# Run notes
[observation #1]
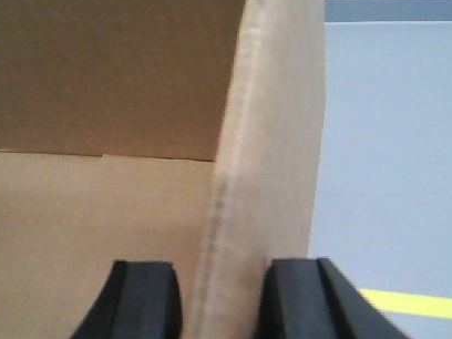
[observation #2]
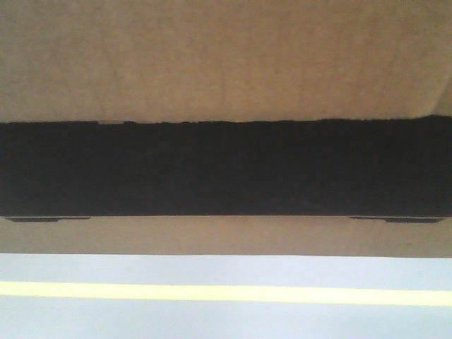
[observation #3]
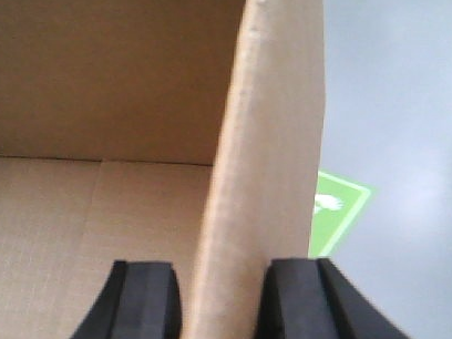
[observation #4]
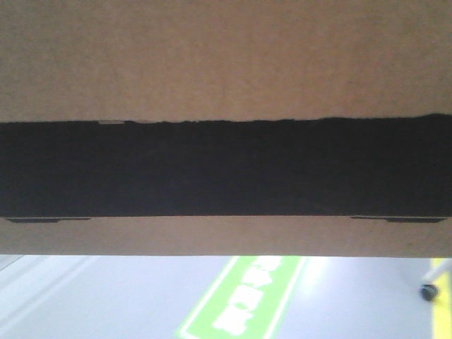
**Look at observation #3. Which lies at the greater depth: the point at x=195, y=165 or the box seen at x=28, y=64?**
My answer is the point at x=195, y=165.

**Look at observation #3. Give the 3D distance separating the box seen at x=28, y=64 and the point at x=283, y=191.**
About 18.3cm, straight-line.

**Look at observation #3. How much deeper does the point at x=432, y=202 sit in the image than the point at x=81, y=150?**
Depth difference is 123.1cm.

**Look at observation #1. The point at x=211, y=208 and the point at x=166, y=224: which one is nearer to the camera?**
It looks like the point at x=211, y=208 is nearer.

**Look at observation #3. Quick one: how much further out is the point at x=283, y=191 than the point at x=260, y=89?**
2.4cm farther.

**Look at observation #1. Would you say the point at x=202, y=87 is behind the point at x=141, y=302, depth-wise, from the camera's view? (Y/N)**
Y

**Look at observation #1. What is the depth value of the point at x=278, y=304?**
Close to 9.7cm.

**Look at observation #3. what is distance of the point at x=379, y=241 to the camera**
Somewhere near 150.1cm.

